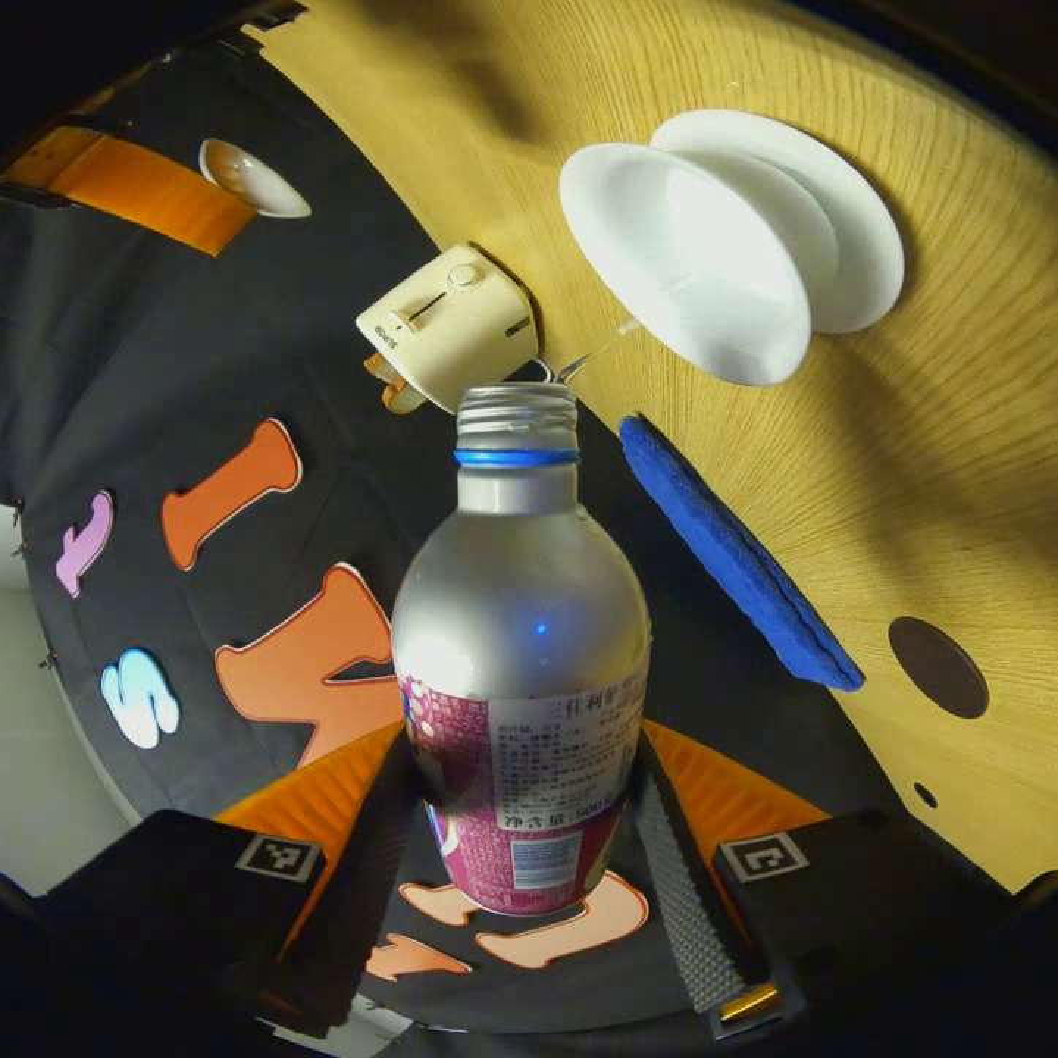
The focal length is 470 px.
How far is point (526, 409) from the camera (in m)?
0.09
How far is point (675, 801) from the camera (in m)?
0.09
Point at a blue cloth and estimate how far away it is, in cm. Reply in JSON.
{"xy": [722, 541], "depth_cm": 38.9}
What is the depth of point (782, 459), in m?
0.25
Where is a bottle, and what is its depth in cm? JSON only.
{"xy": [519, 612], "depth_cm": 8.7}
